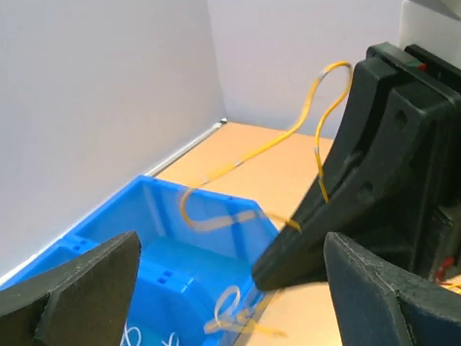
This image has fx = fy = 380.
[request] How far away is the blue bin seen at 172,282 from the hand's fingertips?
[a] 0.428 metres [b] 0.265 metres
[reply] [b] 0.265 metres
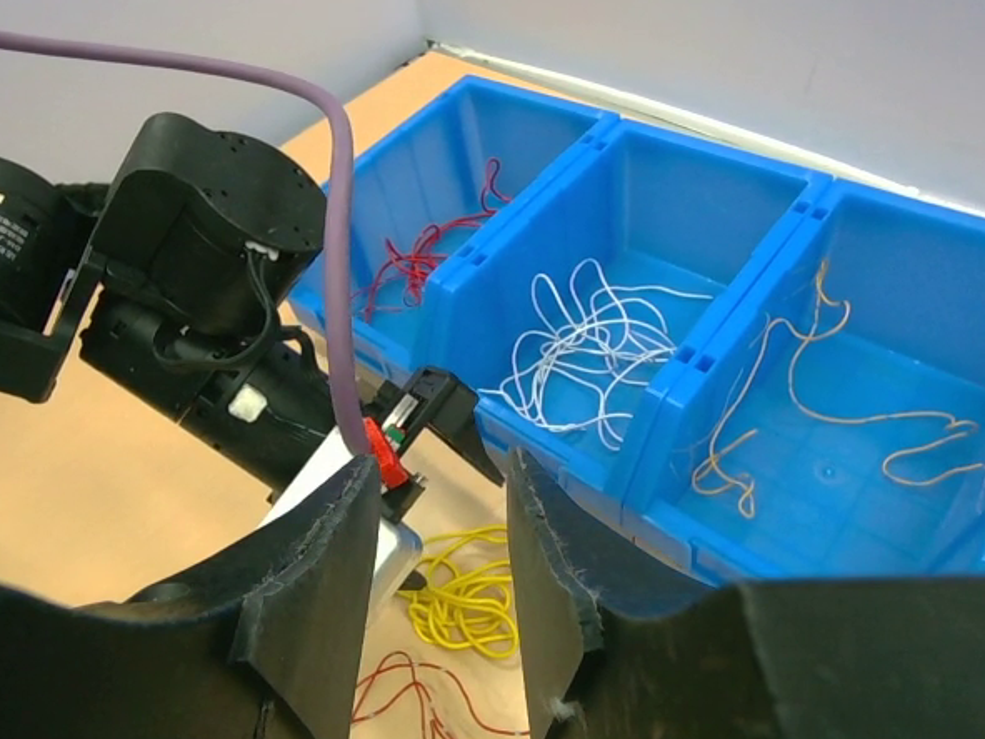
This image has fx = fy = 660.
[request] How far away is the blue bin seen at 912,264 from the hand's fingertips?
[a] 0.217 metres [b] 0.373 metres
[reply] [b] 0.373 metres
